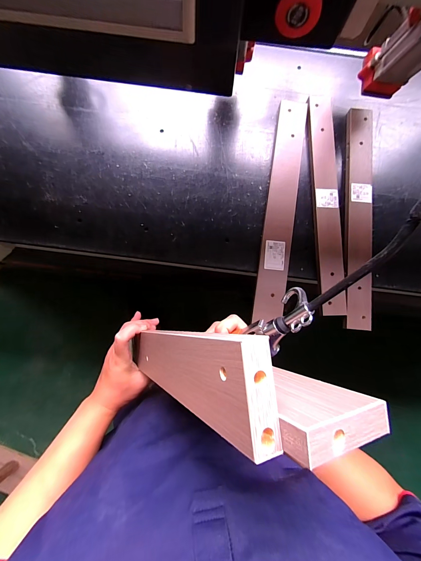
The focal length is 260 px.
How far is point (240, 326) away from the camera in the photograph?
314 millimetres

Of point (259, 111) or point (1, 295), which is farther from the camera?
point (1, 295)

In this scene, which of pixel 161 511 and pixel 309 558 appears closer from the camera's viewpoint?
pixel 309 558

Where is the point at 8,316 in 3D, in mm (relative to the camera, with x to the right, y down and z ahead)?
(-1079, 193, 1380)

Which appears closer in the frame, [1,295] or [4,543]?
[4,543]

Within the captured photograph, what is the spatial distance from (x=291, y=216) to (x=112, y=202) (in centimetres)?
38.3

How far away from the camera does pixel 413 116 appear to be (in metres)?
0.617

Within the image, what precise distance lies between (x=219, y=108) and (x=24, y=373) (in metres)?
1.542

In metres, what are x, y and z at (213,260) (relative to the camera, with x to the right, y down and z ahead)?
(0.006, -0.042, 0.549)

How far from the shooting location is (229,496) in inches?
8.23

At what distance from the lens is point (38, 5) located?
21.0 centimetres

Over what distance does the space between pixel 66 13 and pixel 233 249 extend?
40.8cm

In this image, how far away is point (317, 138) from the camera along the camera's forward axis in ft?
1.889

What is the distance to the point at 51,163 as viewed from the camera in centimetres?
56.7

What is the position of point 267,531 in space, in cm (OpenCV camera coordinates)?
(4.1, 18.3, 18.8)

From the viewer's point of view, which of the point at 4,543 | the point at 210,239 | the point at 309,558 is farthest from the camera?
the point at 210,239

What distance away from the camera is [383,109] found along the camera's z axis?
619 millimetres

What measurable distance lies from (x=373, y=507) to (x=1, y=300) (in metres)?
1.693

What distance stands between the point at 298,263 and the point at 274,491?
425 mm

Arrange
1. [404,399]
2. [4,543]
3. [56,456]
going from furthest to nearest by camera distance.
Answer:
1. [404,399]
2. [56,456]
3. [4,543]

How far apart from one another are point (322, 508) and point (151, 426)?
0.194 meters

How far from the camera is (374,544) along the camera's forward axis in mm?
203

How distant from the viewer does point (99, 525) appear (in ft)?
0.642
